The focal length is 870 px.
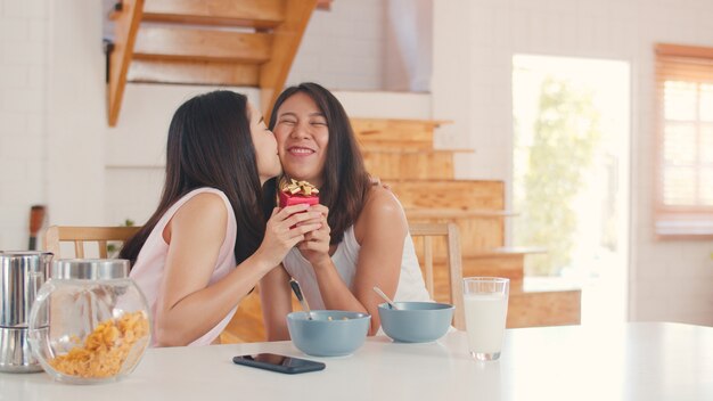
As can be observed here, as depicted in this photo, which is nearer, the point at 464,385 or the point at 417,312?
the point at 464,385

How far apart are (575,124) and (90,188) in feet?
20.7

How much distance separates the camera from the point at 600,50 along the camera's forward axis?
582 cm

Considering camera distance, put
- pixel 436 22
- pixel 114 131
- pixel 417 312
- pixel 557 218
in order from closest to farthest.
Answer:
pixel 417 312, pixel 114 131, pixel 436 22, pixel 557 218

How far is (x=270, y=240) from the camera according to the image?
1.64 meters

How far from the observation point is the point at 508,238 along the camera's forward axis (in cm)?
559

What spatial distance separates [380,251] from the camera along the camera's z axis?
1956 mm

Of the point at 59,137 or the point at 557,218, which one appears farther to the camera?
the point at 557,218

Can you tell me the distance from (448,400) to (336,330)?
0.95 ft

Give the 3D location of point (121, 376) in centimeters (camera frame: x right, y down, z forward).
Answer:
(-32, 24, 120)

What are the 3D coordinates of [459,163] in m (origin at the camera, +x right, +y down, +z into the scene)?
(0.65, -0.23, 5.48)

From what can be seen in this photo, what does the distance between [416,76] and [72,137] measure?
232 centimetres

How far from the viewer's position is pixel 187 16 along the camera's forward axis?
416cm

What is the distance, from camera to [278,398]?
3.59 feet

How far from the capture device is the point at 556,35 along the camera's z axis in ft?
18.7

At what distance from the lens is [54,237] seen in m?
1.78

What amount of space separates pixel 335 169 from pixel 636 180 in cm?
421

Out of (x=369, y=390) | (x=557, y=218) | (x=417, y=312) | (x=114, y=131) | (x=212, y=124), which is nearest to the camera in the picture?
(x=369, y=390)

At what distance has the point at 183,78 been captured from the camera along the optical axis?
15.1 feet

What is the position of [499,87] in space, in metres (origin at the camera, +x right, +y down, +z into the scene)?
(0.92, -0.73, 5.61)

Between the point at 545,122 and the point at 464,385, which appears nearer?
the point at 464,385

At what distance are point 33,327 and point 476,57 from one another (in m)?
4.67

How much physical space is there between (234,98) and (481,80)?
3.88 meters
